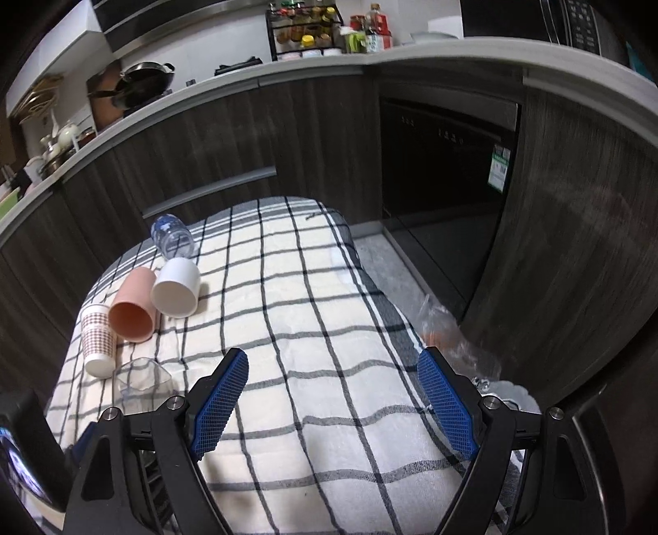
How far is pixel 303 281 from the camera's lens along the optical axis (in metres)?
0.33

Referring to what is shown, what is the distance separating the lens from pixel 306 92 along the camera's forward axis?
0.67 meters

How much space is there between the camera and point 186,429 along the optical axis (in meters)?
0.06

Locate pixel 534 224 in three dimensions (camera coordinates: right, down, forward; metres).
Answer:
(0.337, -0.098, 0.317)

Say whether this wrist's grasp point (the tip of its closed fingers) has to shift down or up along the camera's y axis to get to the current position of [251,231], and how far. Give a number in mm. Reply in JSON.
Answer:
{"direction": "up", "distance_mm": 129}

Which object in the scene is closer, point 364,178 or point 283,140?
point 283,140

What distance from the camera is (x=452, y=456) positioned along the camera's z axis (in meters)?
0.13

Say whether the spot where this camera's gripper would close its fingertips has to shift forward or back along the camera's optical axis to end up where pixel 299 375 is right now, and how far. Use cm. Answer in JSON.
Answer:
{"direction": "forward", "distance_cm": 10.1}

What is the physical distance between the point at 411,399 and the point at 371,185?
0.93m

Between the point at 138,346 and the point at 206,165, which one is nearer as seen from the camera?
the point at 138,346

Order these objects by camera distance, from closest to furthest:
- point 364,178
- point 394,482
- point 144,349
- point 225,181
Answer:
1. point 394,482
2. point 144,349
3. point 225,181
4. point 364,178

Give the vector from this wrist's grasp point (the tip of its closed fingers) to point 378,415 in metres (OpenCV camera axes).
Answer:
(0.035, 0.066, 0.046)

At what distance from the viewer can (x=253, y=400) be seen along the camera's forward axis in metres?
0.22

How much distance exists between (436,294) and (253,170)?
757 mm

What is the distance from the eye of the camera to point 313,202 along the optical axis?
484 millimetres

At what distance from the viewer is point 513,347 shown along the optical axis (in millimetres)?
430

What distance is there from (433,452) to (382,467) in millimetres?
37

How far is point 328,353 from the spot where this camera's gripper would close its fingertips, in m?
0.12

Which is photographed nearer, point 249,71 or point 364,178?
point 249,71

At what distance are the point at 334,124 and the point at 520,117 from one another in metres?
0.66

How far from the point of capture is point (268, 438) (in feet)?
0.62

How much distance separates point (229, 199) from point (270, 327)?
0.77 meters

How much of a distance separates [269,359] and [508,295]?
1.520 feet

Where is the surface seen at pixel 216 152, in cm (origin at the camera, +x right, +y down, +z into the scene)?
(-40.8, -45.4, 73.6)

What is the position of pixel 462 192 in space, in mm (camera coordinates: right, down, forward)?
(292, -203, 495)

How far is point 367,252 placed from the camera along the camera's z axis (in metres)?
1.09

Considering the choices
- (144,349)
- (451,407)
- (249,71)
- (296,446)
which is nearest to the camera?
(451,407)
